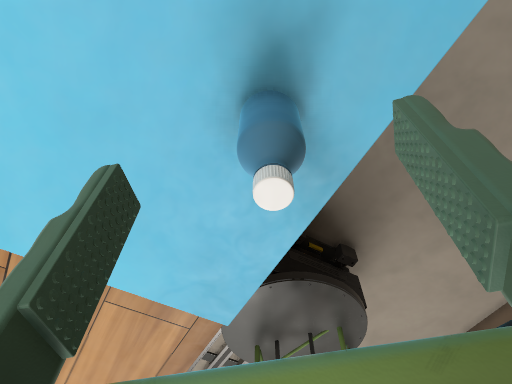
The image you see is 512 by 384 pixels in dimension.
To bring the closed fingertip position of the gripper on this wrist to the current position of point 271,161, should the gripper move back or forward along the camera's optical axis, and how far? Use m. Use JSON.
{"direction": "forward", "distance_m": 0.119}

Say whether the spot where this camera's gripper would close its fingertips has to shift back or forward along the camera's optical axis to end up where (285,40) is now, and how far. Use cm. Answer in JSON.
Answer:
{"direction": "forward", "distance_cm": 17.3}

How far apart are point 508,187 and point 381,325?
1.757 m

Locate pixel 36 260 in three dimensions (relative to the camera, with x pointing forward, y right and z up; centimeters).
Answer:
(10.2, -6.0, -1.9)

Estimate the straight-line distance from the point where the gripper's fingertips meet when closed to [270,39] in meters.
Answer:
0.208

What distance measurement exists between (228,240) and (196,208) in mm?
58

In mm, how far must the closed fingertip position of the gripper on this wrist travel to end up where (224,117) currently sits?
222

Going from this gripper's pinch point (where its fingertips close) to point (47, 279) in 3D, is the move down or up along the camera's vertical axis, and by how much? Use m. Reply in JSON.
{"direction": "down", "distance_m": 0.036}

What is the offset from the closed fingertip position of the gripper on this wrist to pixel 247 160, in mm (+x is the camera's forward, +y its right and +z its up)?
(139, -6, 11)

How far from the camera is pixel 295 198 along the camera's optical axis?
40.9cm

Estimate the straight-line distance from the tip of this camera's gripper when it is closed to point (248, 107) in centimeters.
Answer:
18.8

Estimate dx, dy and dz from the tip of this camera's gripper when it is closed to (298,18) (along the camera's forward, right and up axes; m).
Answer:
(0.163, 0.035, 0.130)

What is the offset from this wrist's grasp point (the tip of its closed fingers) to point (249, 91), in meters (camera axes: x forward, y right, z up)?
(0.198, -0.006, 0.079)

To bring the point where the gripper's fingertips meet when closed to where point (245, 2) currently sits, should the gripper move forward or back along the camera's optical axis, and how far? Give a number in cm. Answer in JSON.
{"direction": "forward", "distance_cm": 15.7}

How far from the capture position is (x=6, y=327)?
8.6 centimetres

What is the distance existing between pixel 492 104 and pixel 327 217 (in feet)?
1.973

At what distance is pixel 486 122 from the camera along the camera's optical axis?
3.674ft

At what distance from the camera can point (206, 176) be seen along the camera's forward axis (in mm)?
395

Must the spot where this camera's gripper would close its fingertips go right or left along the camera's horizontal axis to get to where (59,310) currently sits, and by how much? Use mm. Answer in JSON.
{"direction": "left", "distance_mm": 51}

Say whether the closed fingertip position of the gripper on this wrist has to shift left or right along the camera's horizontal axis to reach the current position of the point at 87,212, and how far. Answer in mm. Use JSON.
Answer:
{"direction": "left", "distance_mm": 54}
